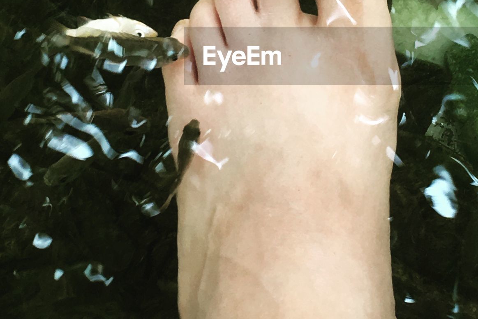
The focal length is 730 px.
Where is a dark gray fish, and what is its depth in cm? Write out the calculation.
Pixel: (119, 49)
Opposite edges: (42, 43), (187, 54)
Span in pixels = √((187 - 42)² + (54 - 43)²) = 145 px
Actual span ≈ 5.9 cm
Distance = focal length × actual span / span in pixels = 730 × 5.9 / 145 = 29.7 cm
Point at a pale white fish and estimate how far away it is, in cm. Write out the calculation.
Pixel: (112, 28)
Opposite edges: (65, 30), (154, 30)
Span in pixels = 154 - 65 = 89 px
Actual span ≈ 3.7 cm
Distance = focal length × actual span / span in pixels = 730 × 3.7 / 89 = 30.3 cm
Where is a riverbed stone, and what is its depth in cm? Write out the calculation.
Pixel: (469, 77)
Opposite edges: (464, 120), (471, 34)
Span in pixels = √((471 - 464)² + (120 - 34)²) = 86 px
Actual span ≈ 3.7 cm
Distance = focal length × actual span / span in pixels = 730 × 3.7 / 86 = 31.4 cm
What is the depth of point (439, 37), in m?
0.321
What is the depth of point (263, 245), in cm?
28.7
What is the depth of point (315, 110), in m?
0.296
